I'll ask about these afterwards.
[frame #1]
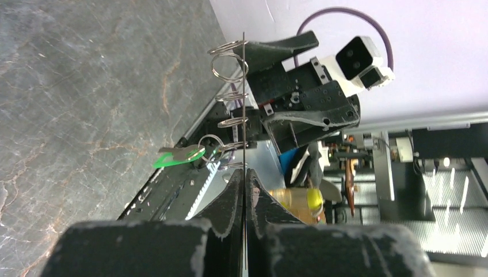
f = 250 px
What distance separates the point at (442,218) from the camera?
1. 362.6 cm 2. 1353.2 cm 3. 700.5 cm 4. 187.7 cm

1. 362.6 cm

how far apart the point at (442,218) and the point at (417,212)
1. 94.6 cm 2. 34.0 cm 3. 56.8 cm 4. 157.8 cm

2. 34.0 cm

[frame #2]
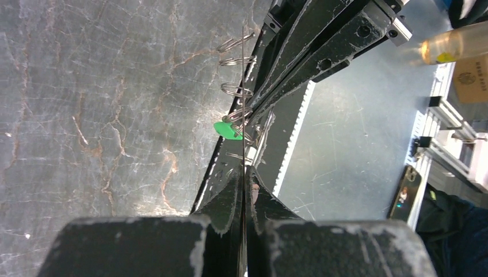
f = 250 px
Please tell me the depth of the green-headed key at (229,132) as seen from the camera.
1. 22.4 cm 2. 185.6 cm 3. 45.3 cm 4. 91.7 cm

1. 22.4 cm

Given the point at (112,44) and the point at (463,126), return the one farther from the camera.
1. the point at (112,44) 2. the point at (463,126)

2. the point at (463,126)

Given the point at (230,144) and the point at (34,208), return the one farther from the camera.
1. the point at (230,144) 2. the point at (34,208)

1. the point at (230,144)

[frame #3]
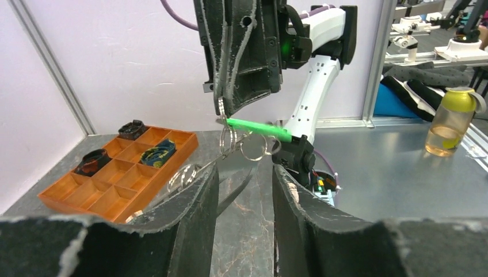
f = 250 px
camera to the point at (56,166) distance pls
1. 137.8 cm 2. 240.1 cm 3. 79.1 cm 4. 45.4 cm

3. 79.1 cm

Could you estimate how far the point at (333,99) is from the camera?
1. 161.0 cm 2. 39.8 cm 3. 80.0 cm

3. 80.0 cm

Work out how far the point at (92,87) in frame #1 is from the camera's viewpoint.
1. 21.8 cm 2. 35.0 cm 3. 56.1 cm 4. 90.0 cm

2. 35.0 cm

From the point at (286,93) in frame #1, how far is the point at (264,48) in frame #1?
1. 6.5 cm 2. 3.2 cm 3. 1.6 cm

1. 6.5 cm

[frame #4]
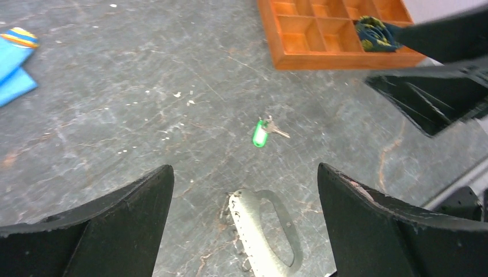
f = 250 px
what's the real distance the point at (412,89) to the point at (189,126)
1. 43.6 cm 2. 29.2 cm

2. 29.2 cm

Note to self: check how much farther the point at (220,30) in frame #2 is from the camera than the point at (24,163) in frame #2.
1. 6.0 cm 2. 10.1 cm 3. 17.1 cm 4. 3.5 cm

2. 10.1 cm

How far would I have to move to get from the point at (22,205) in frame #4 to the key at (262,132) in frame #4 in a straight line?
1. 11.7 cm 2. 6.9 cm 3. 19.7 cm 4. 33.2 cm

4. 33.2 cm

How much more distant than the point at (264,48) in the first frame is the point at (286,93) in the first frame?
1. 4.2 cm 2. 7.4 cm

1. 4.2 cm

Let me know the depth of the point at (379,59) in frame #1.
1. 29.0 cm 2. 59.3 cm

1. 29.0 cm

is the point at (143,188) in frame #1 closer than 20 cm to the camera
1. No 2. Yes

1. No

